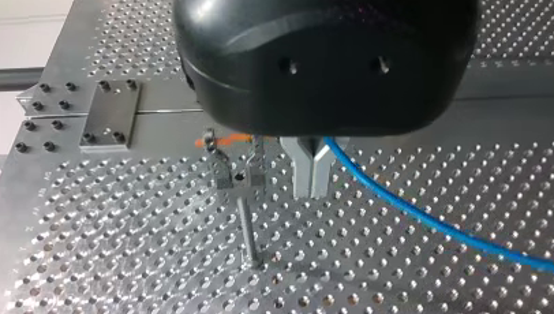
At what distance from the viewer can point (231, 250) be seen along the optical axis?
36.0cm

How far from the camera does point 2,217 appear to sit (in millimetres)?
387

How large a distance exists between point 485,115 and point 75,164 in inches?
17.05

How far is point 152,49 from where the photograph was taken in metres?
0.532

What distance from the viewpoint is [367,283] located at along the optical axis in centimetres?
33.9

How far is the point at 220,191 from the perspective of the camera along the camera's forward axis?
25.4cm

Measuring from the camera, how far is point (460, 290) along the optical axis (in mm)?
334

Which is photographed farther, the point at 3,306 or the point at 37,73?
the point at 37,73

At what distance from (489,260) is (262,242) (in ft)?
0.634

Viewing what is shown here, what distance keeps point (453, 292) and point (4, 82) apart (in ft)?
1.917

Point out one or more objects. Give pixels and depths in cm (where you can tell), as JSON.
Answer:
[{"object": "thin post", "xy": [249, 231], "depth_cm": 31.1}, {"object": "clip", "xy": [238, 172]}]

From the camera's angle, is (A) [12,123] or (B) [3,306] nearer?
(B) [3,306]

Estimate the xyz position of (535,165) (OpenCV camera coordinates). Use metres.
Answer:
(0.255, 0.009, 0.409)

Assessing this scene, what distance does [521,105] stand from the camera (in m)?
0.458

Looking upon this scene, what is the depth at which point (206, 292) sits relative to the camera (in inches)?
13.30

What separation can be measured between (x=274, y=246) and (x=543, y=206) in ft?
0.821

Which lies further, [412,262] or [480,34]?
[480,34]

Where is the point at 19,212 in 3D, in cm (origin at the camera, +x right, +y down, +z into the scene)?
(-24.1, 5.2, 39.0)
